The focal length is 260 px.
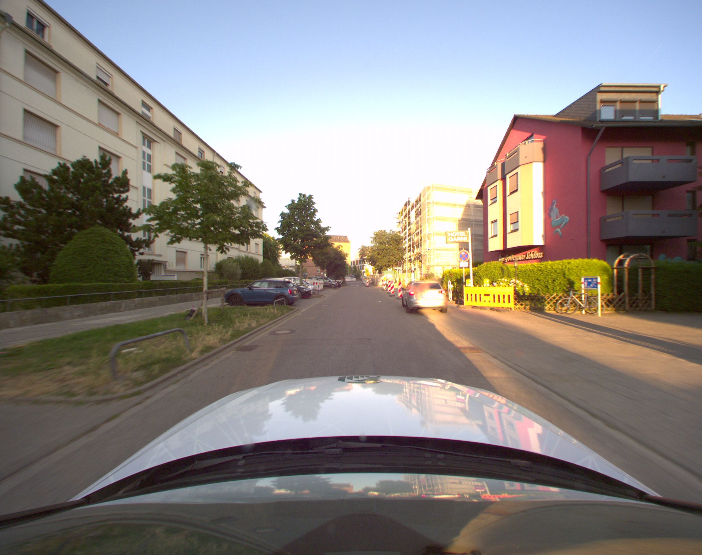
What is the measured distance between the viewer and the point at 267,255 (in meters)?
59.0

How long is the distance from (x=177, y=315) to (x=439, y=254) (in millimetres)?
29871

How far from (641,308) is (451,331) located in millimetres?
9615

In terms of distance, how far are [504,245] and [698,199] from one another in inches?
391

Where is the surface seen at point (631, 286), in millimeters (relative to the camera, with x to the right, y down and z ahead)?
(12361, 460, 11766)

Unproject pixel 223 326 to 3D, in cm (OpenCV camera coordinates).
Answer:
(-392, 147, 775)

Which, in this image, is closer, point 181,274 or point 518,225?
point 518,225

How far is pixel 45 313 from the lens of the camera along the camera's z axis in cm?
819

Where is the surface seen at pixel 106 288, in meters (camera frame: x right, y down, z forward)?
(-9.86, 0.47, 10.39)

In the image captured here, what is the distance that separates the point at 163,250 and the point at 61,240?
10968 millimetres

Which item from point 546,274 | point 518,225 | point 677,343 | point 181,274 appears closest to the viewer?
point 677,343

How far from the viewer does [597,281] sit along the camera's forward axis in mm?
10140

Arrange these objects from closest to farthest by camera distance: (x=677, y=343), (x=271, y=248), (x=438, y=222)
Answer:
(x=677, y=343) < (x=438, y=222) < (x=271, y=248)

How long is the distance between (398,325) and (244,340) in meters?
4.73

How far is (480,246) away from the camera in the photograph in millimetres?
37415

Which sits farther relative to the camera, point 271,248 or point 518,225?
point 271,248

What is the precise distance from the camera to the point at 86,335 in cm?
642

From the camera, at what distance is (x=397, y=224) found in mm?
57187

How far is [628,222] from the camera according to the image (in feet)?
44.2

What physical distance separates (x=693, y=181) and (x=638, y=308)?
28.4 ft

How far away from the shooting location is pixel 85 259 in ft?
37.4

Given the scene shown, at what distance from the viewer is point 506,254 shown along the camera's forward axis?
22290 mm

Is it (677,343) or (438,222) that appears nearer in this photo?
(677,343)
